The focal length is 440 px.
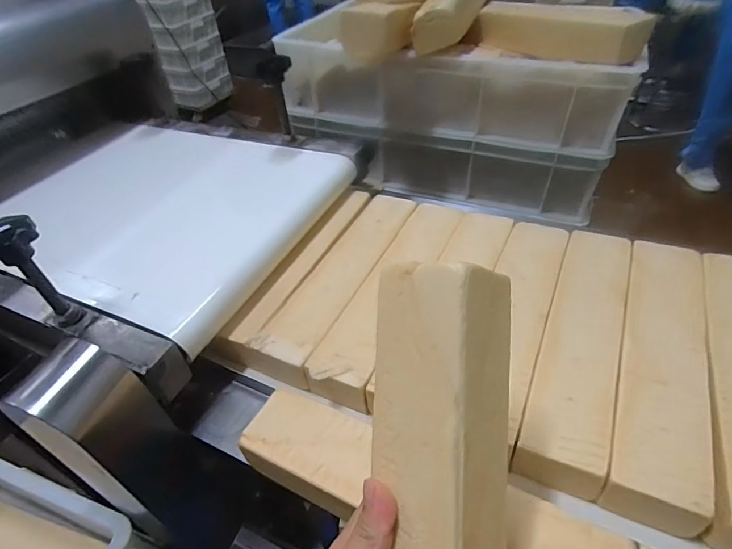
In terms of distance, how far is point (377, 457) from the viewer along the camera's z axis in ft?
0.845

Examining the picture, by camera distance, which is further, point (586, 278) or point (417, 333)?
point (586, 278)

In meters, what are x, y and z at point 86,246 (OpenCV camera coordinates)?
(-0.602, -0.060, 0.931)

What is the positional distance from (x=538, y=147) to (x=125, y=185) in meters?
0.823

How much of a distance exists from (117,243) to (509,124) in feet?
2.736

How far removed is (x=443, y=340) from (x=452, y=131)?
0.680 meters

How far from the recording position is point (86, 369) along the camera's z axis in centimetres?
40.6

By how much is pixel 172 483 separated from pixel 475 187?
730 millimetres

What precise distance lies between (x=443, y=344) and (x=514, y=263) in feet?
1.297

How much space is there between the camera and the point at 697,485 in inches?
14.51

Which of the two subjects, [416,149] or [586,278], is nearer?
[586,278]

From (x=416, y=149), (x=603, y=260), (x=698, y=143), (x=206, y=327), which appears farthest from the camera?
(x=698, y=143)

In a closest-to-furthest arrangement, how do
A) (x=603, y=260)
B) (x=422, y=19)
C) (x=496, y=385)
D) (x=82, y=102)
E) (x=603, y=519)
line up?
1. (x=496, y=385)
2. (x=603, y=519)
3. (x=603, y=260)
4. (x=422, y=19)
5. (x=82, y=102)

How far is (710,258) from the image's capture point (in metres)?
0.570

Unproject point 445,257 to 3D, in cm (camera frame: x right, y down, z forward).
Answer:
(11.0, -2.3, 62.0)

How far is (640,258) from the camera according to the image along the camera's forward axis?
0.584 m

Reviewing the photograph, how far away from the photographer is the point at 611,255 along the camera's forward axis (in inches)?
23.30

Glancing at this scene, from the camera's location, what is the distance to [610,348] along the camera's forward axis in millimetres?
481

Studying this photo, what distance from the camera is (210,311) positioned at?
0.537 meters

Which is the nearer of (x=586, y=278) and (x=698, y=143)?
(x=586, y=278)

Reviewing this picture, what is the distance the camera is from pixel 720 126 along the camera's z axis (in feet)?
7.114

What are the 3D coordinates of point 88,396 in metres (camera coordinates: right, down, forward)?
(-0.261, 0.115, 0.401)

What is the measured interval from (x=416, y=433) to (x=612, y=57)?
0.688 meters
